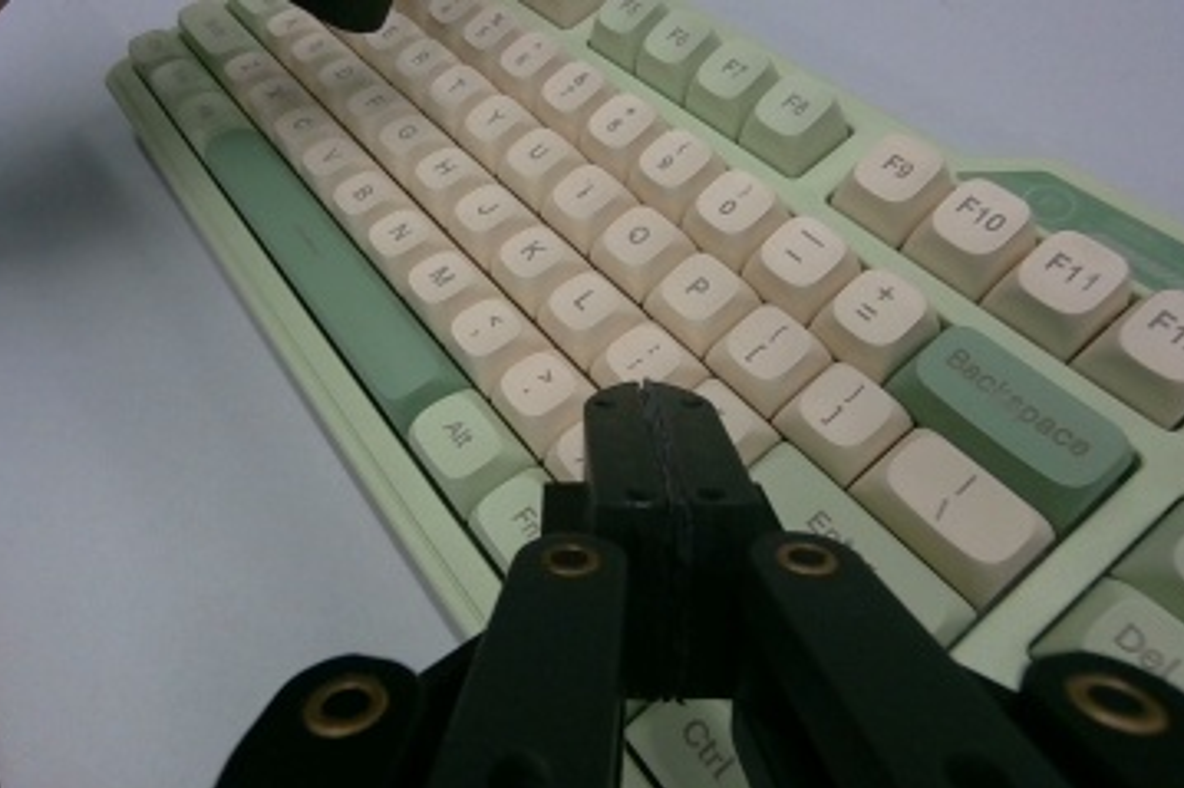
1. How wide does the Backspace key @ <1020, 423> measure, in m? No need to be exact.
0.02
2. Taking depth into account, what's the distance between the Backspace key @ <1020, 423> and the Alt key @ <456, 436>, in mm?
99
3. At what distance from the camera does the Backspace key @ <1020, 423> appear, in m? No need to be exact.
0.12
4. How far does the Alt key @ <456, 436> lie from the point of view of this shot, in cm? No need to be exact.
14
